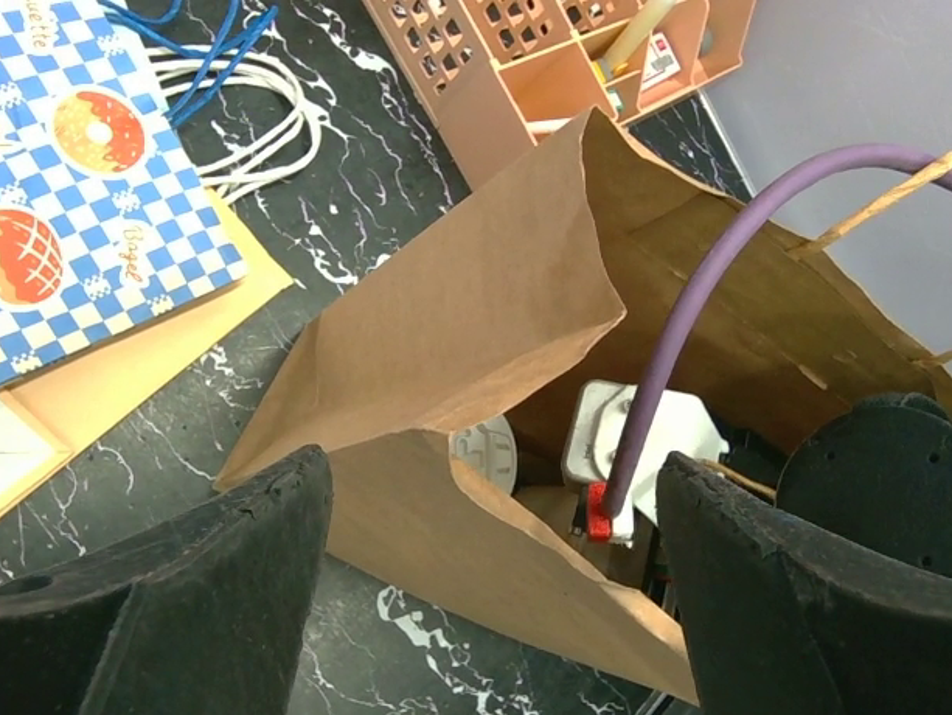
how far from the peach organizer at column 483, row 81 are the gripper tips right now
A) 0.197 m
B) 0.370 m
B

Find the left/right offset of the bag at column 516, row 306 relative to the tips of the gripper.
0.007 m to the right

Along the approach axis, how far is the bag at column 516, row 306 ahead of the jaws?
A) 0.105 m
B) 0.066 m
B

